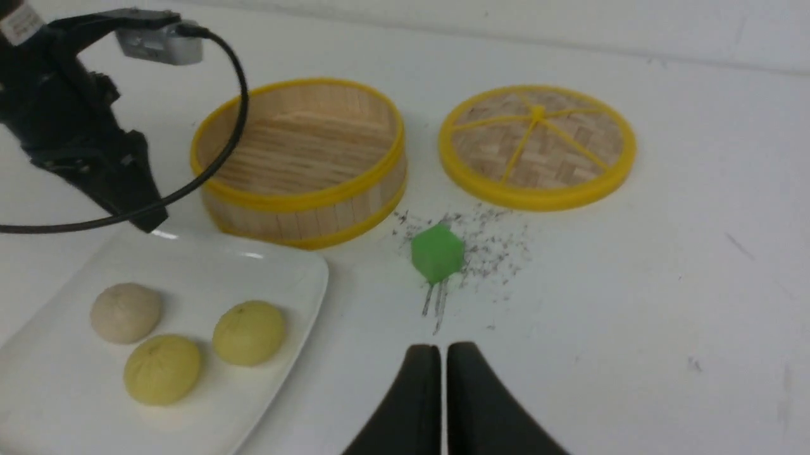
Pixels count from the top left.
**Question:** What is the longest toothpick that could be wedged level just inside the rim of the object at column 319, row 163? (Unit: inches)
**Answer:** ~8.3in

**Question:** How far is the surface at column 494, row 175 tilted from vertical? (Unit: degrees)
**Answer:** ~75°

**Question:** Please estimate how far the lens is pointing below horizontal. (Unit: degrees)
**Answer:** ~43°

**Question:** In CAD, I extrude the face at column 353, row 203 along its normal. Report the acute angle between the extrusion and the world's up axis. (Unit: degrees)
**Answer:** ~89°

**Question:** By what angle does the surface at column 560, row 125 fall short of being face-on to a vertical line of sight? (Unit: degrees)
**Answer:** ~9°

